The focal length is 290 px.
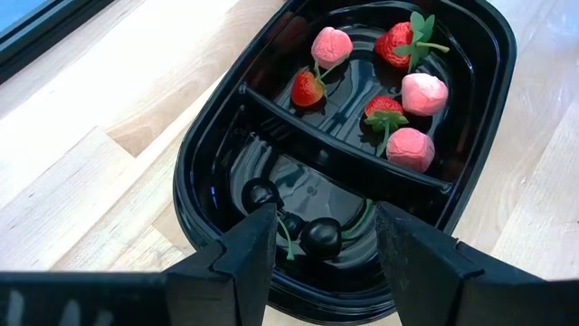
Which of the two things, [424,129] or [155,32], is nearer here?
[424,129]

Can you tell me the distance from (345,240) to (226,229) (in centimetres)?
7.5

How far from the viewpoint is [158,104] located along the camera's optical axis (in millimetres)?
239

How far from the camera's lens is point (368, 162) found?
176mm

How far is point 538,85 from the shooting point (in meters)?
0.23

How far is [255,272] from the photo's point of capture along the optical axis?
0.08m

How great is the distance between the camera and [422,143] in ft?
0.62

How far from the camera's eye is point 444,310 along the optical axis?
62 millimetres

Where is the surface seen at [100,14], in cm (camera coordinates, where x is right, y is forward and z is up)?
(-18.6, 28.1, 14.8)

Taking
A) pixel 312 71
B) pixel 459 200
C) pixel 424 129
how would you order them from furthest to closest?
pixel 312 71 → pixel 424 129 → pixel 459 200

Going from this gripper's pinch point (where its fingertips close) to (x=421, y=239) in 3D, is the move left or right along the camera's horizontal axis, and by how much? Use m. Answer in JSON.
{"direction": "right", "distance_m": 0.022}

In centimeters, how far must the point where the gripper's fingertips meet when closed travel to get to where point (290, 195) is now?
9.5

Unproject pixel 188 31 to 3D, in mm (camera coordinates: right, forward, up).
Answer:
(-96, 269, 124)

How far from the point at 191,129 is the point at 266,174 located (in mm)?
61

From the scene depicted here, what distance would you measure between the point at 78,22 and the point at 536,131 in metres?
0.41

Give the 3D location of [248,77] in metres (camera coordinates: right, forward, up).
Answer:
(-0.030, 0.199, 0.060)

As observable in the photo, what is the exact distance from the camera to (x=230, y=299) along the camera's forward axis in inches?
2.50

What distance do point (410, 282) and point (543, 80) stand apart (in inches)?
10.09

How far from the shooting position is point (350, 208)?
0.653ft

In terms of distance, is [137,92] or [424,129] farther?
[137,92]

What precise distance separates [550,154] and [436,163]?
9.6 cm

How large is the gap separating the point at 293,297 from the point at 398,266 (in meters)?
0.07

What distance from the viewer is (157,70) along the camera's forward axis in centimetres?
25.3

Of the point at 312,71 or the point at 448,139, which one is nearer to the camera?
the point at 448,139

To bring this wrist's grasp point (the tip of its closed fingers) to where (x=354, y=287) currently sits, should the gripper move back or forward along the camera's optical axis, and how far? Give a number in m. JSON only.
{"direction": "forward", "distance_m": 0.042}

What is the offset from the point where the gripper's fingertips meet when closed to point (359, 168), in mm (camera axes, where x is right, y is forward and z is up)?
(32, 74, 17)

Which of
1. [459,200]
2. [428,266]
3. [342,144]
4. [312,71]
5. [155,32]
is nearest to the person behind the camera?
[428,266]
